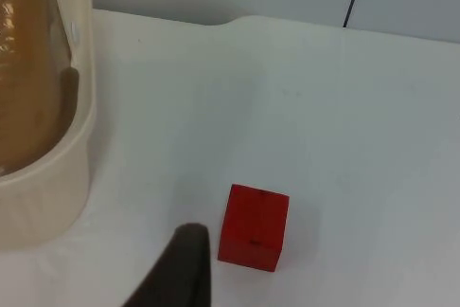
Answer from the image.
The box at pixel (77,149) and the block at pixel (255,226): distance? Roughly 15.5 cm.
